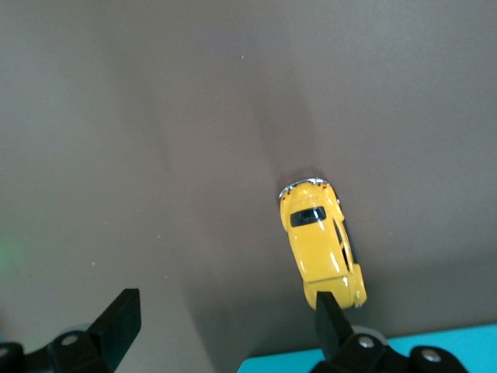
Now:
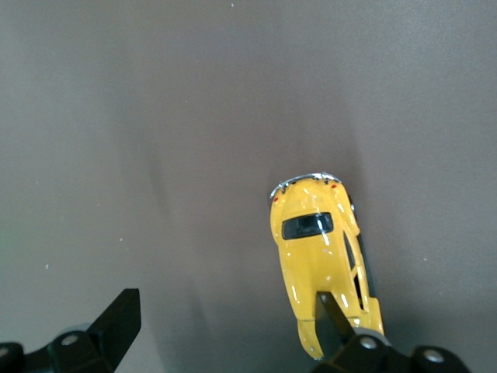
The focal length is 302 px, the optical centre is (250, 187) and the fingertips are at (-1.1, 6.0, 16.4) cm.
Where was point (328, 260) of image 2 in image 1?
[323, 239]
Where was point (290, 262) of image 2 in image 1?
[297, 243]
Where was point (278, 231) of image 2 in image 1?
[287, 222]
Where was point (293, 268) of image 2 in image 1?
[299, 247]
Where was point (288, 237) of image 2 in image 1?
[294, 225]
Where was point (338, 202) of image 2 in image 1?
[328, 198]
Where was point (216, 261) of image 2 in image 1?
[238, 245]
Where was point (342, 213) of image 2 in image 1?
[331, 206]
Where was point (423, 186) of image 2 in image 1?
[386, 183]
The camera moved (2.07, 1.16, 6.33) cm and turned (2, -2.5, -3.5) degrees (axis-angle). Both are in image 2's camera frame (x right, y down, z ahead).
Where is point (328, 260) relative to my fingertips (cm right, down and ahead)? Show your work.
In image 1: (323, 239)
Lens distortion: small
Without the rotation = (323, 239) rotated by (-2, 2.5, 3.5) degrees = (334, 255)
Shift in x = 334 - 328 = 6 px, too small to triangulate
Depth by eye ~ 15.0 cm
Right of the camera = (x - centre x) * depth / focal length = (328 - 250) * 15.0 / 302 = 3.9 cm
Down from the camera = (y - centre y) * depth / focal length = (260 - 187) * 15.0 / 302 = 3.6 cm
From the fingertips = (right, down, depth) - fingertips = (3.9, 3.6, 15.0) - (-1.1, 6.0, 16.4) = (5.0, -2.4, -1.4) cm
Is that point where the fingertips would close? no
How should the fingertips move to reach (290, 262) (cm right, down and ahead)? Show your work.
In image 1: (297, 243)
Lens distortion: small
Without the rotation = (297, 243) rotated by (-2, 2.5, 3.5) degrees = (307, 258)
Shift in x = 307 - 290 = 17 px
Pixels from centre = 307 - 250 = 57 px
Depth = (focal length * move right - pixels from centre * move ahead) / shift = (302 * 2.07 - 57 * 6.33) / 17 = (625.14 - 360.81) / 17 = 264.33 / 17 = 15.5 cm
Right of the camera = (x - centre x) * depth / focal length = (290 - 250) * 15.5 / 302 = 2.1 cm
Down from the camera = (y - centre y) * depth / focal length = (262 - 187) * 15.5 / 302 = 3.8 cm
From the fingertips = (right, down, depth) - fingertips = (2.1, 3.8, 15.5) - (-1.1, 6.0, 16.4) = (3.2, -2.2, -0.9) cm
Is that point where the fingertips would close? no
